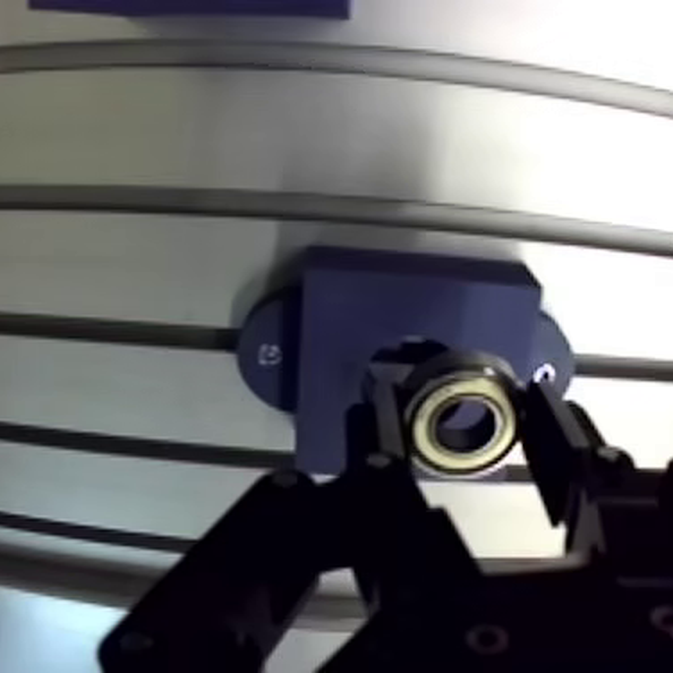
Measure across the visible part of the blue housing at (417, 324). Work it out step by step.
Physical size ≈ 10.4 cm
Edge pixels: (249, 388), (535, 280)
Apparent size = sqrt((535 - 249)^2 + (388 - 280)^2) = 306 px
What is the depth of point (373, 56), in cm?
20.9
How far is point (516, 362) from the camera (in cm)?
21.7
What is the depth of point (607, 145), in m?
0.212
